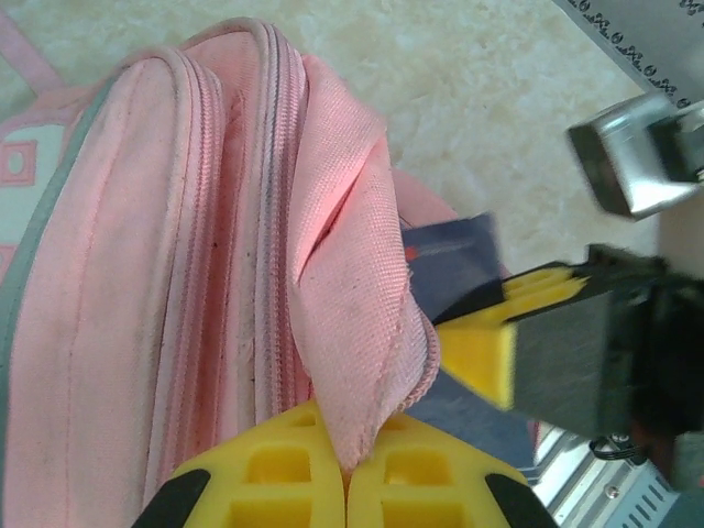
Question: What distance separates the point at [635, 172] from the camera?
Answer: 15cm

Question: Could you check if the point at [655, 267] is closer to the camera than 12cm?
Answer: no

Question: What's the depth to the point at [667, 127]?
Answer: 15cm

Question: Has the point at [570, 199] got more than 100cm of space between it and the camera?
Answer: no

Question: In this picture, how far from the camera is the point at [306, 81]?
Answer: 12cm

